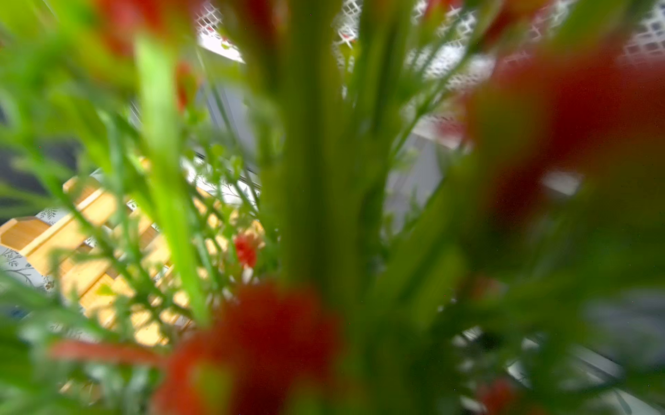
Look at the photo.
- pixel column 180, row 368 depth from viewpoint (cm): 7.0
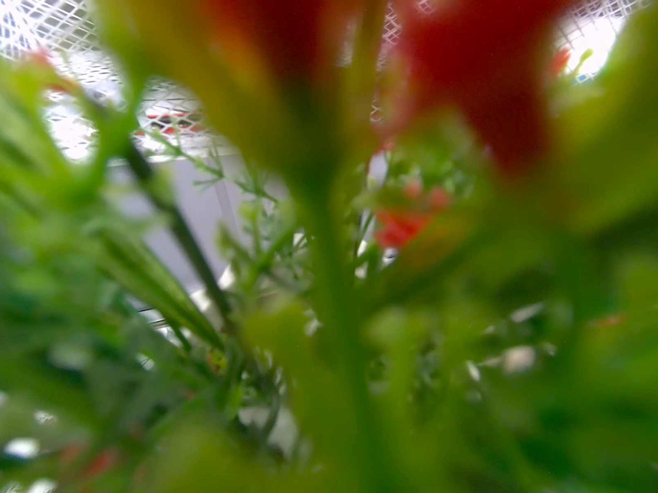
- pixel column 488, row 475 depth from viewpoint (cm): 6.2
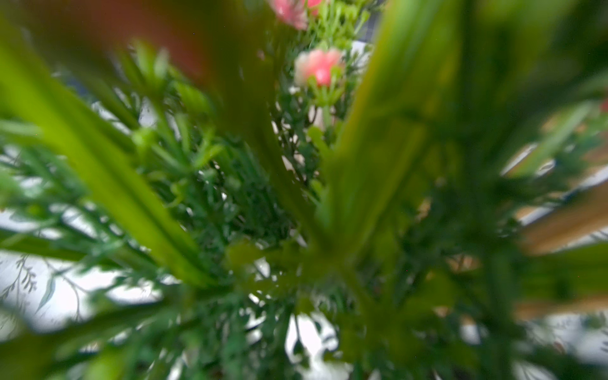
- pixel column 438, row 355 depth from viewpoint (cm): 6.4
